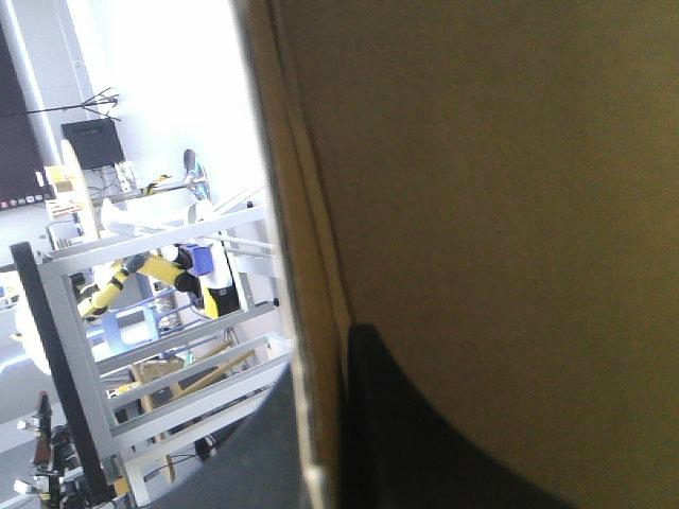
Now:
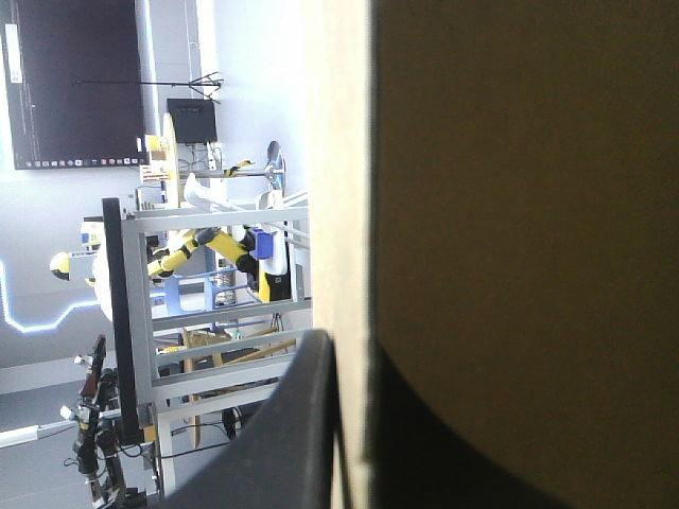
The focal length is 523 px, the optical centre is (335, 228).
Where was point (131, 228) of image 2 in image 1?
[50, 271]
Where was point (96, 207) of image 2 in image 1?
[4, 256]
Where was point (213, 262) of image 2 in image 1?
[148, 287]
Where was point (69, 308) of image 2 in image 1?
[1, 367]
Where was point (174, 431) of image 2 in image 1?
[147, 476]
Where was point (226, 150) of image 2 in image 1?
[137, 167]
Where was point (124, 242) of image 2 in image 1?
[46, 287]
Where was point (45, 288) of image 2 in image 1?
out of view
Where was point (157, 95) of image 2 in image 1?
[49, 123]
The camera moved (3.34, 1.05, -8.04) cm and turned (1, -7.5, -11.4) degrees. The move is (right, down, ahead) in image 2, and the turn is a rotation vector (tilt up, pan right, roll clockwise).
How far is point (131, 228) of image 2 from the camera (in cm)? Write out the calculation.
Same point in image 1: (50, 271)
Lens distortion: small
Without the rotation = (50, 271) rotated by (-1, 7.5, 11.4) degrees = (129, 230)
Shift in x = 129 - 131 = -2 px, too small to triangulate
Depth: about 181.0 cm
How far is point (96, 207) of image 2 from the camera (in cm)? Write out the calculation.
Same point in image 1: (4, 256)
Lens distortion: small
Without the rotation = (4, 256) rotated by (-1, 7.5, 11.4) degrees = (93, 208)
Shift in x = 93 - 96 = -3 px, too small to triangulate
Depth: about 521.1 cm
